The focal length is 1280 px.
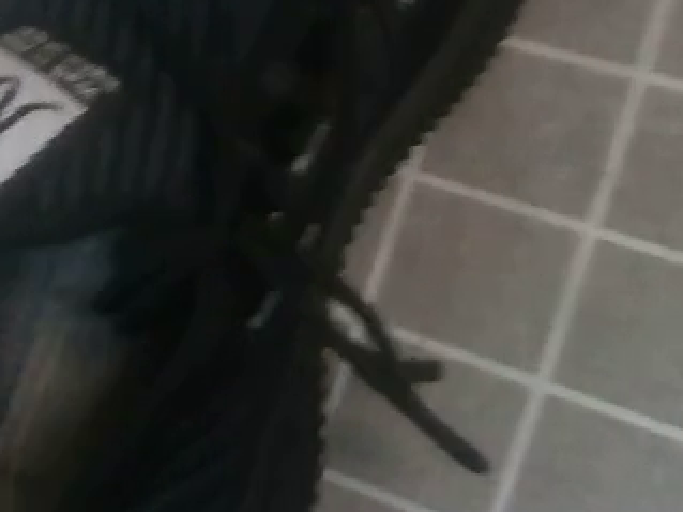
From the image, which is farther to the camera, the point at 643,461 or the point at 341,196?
the point at 341,196

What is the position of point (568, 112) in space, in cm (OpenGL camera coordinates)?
(5.5, 3.5, -31.2)

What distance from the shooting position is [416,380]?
312 millimetres

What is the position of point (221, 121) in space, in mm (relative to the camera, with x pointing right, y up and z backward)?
(-27, 31, -302)

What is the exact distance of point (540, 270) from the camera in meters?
0.306

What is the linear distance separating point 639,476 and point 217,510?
0.325ft

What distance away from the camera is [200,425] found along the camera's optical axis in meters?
0.309

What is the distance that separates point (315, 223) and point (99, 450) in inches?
2.93

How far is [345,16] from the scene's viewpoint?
1.052ft

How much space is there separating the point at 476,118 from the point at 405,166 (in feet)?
0.069

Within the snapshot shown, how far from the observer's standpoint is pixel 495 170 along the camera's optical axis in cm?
31.6

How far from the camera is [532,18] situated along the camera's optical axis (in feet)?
1.051

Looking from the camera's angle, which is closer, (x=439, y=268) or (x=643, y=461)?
(x=643, y=461)

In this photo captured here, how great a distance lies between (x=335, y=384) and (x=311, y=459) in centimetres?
2.0

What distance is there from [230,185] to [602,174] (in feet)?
0.287

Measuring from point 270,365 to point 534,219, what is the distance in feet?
0.237

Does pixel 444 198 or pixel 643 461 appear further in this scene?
pixel 444 198

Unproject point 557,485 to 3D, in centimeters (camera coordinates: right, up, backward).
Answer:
(5.0, -5.3, -29.3)

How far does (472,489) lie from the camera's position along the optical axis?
0.301 m

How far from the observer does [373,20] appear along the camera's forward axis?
32.1 centimetres

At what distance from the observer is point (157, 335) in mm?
307
